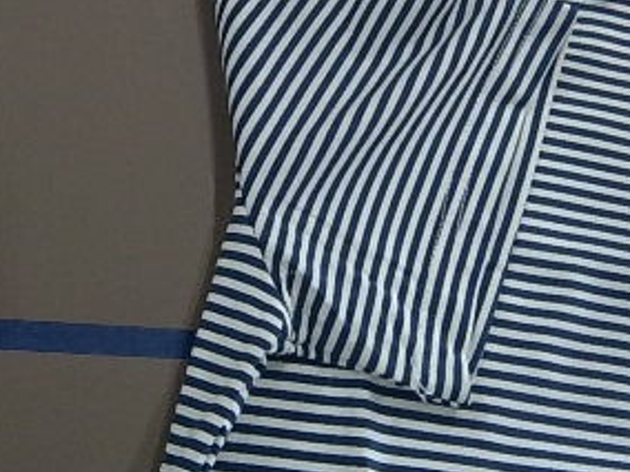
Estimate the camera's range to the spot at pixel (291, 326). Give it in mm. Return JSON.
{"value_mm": 356}
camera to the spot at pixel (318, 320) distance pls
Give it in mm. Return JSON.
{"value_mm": 358}
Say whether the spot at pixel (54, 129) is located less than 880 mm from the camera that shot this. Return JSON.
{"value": true}
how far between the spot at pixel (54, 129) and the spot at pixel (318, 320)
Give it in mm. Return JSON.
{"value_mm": 114}
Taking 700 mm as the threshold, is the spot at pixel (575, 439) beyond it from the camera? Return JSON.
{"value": false}
